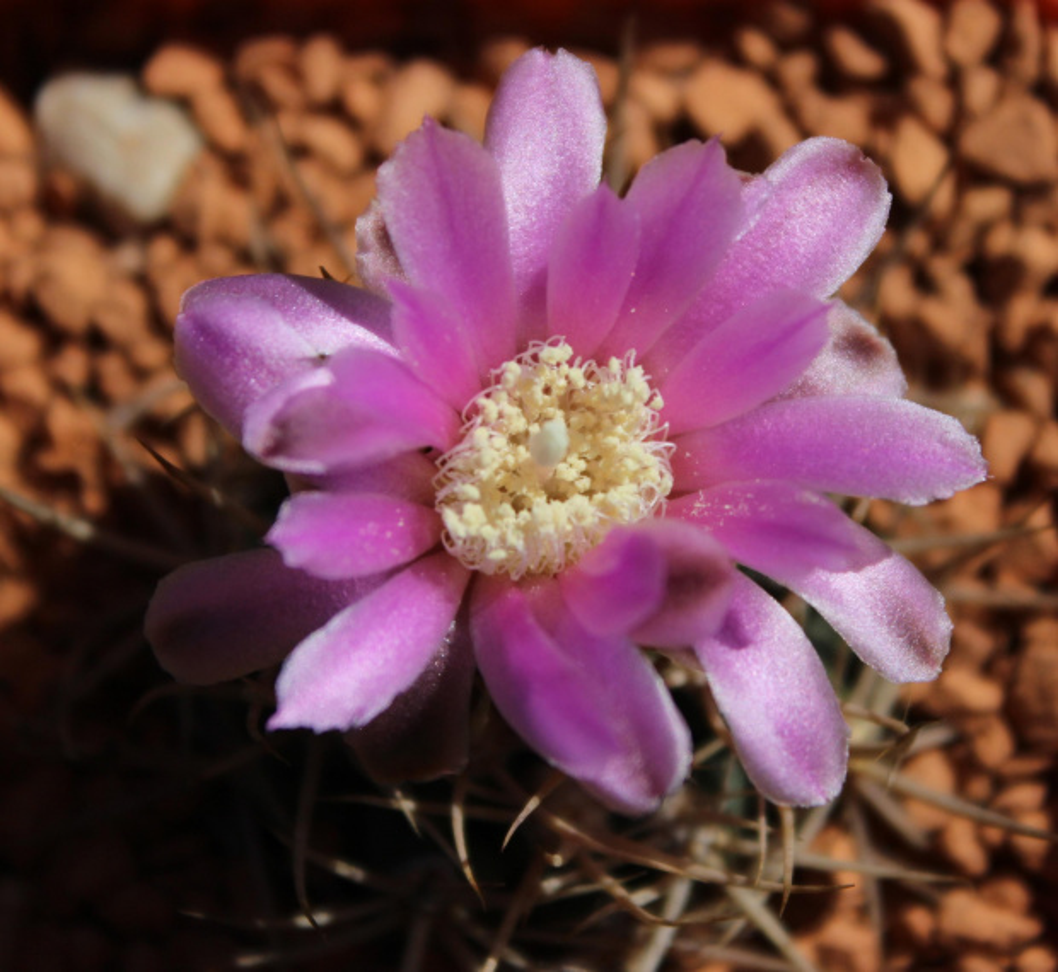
- distance camera the flower center at (x=552, y=462)
Use cm.
- 10.5 cm.
- Camera distance of the orange-brown pebble at (x=738, y=106) in cm?
- 15.6 cm.
- What's the distance to the white stone at (x=118, y=140) from the camera position in cm?
- 15.3 cm.
- the depth at the surface at (x=236, y=203) in cm?
- 15.5 cm.
- please estimate depth for the surface at (x=850, y=333)
Use cm.
- 10.7 cm.
